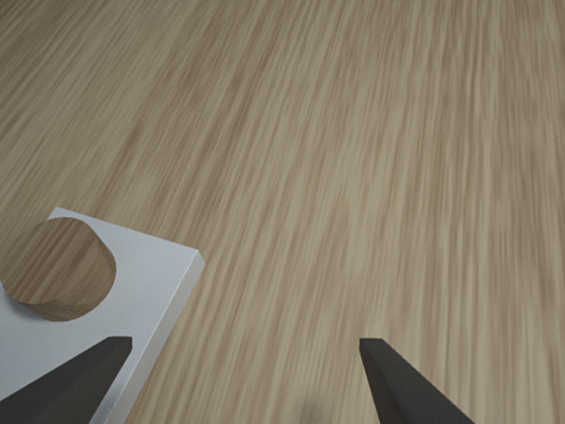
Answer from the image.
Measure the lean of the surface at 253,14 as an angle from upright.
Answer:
90 deg
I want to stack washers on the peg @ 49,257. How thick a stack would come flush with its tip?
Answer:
20 mm
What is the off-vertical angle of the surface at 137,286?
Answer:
90 deg
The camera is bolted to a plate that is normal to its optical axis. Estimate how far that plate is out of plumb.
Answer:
56 deg
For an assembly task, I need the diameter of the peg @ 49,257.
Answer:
40 mm
